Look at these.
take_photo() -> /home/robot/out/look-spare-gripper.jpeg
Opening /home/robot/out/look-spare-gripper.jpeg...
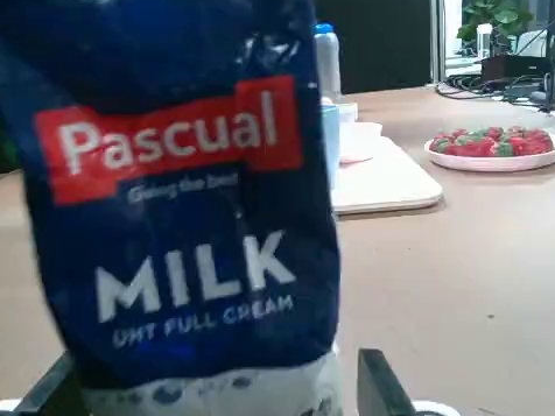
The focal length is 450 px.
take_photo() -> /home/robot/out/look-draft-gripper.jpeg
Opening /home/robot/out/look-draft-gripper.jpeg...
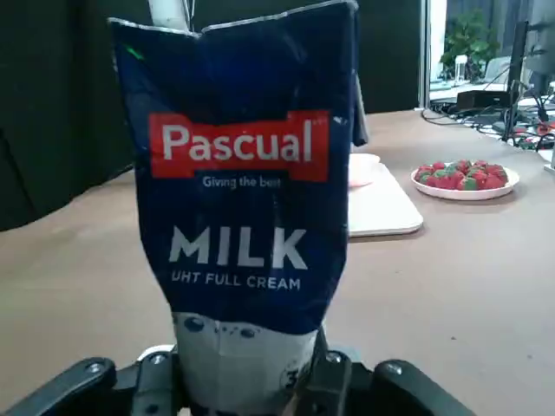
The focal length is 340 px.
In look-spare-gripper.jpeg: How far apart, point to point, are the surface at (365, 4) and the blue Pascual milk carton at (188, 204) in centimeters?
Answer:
Around 174.7 cm.
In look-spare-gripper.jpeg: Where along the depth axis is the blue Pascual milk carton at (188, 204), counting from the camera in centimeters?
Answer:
Around 9.7 cm.
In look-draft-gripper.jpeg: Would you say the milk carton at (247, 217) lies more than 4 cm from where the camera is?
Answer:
Yes.
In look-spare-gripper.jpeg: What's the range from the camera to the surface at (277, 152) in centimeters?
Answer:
Around 9.8 cm.
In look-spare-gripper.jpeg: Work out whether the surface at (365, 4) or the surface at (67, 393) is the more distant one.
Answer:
The surface at (365, 4).
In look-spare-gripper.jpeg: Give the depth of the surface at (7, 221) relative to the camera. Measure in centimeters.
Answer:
Around 62.7 cm.
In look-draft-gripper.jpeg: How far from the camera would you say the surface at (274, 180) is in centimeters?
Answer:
Around 8.4 cm.
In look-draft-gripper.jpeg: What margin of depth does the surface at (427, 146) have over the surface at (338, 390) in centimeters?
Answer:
Around 87.8 cm.
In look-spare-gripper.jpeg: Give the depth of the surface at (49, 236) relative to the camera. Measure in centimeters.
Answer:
Around 9.3 cm.
